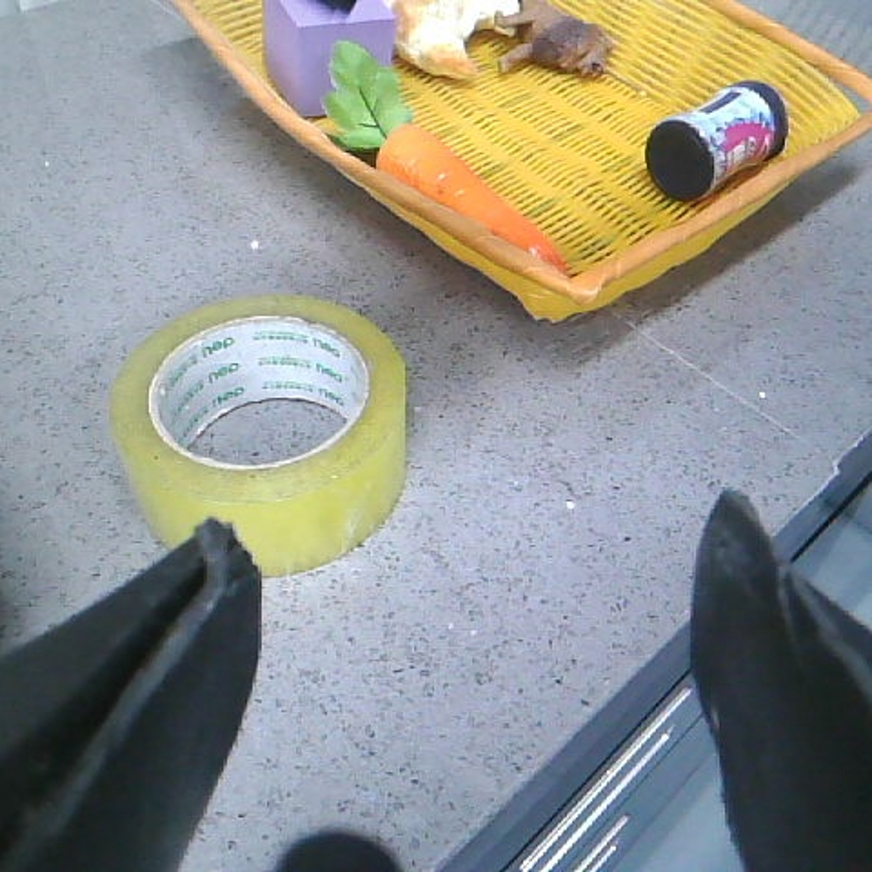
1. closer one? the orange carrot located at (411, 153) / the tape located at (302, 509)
The tape is nearer.
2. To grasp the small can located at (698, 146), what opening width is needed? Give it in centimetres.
Somewhere near 4.0 centimetres.
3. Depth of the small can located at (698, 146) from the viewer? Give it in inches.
Depth: 19.2 inches.
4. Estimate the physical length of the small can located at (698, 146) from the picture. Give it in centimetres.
close to 8.8 centimetres
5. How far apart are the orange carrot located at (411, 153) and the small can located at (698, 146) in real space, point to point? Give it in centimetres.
15.6 centimetres
